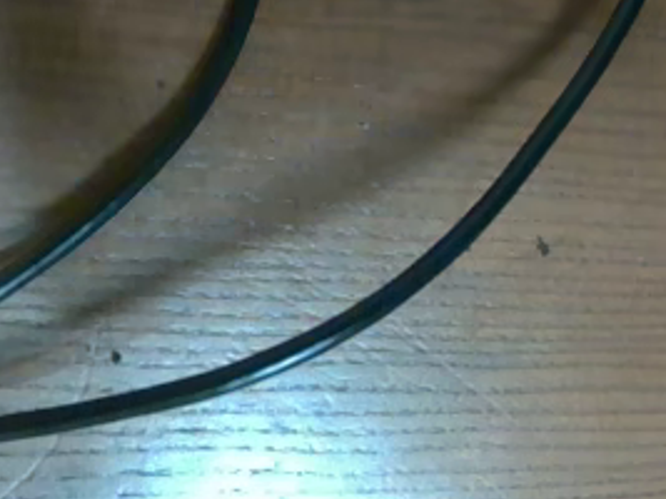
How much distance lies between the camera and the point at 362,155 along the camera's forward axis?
16.2 cm

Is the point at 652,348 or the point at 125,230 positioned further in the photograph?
the point at 652,348

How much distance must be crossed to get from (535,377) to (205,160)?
84 millimetres

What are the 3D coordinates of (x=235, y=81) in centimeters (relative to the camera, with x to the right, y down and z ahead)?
(-1.7, -3.1, 15.6)

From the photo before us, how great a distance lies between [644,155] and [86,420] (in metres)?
0.13

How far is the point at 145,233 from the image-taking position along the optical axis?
161mm

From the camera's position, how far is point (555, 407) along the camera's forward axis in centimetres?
18.0

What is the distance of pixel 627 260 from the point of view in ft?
0.57

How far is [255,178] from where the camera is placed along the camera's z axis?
0.16 meters

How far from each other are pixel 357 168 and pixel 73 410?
0.237ft

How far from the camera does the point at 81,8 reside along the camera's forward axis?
151mm

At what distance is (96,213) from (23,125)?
0.02 metres

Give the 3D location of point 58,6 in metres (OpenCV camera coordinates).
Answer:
(-0.046, -0.042, 0.151)

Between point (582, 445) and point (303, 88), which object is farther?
point (582, 445)

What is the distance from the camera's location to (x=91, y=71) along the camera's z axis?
0.504 ft

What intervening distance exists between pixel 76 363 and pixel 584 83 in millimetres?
114

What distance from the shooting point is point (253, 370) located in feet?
0.56

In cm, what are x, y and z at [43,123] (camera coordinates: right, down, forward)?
(-5.0, -2.2, 15.4)

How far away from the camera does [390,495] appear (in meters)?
0.18
